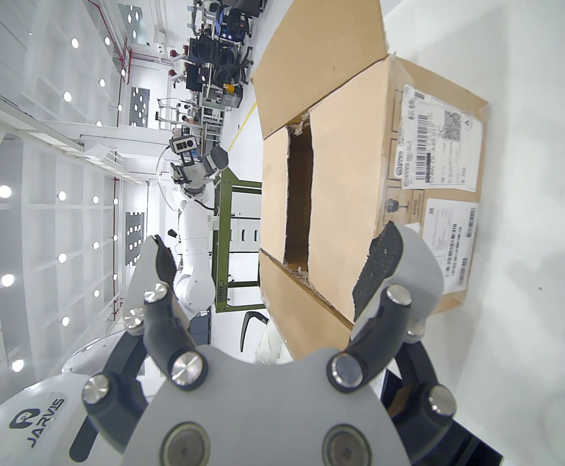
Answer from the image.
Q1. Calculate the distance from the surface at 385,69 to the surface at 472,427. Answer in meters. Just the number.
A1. 0.4

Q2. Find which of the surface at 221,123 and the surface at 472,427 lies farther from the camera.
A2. surface at 221,123

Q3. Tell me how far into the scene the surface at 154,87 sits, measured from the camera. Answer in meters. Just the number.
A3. 6.0

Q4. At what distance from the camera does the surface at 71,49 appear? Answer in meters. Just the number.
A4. 4.1

